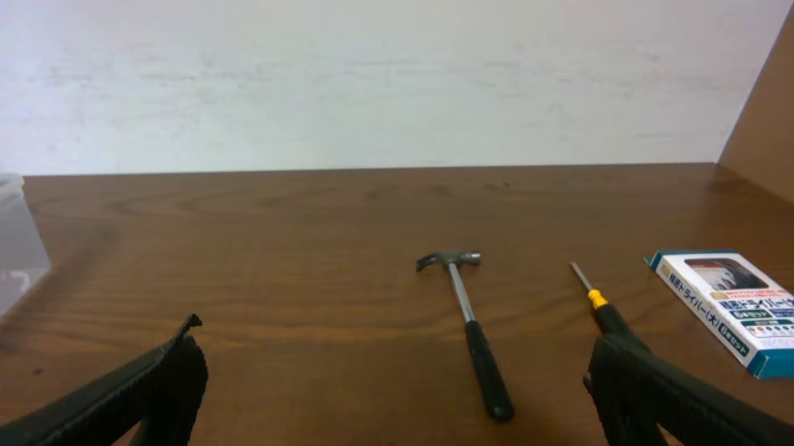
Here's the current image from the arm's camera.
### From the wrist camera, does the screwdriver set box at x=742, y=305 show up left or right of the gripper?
right

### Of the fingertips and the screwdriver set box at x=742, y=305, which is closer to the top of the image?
the screwdriver set box at x=742, y=305

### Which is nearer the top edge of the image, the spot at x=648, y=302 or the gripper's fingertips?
the spot at x=648, y=302

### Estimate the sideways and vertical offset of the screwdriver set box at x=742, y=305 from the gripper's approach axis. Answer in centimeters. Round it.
right by 28 and down by 13

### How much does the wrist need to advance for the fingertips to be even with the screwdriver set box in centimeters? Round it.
20

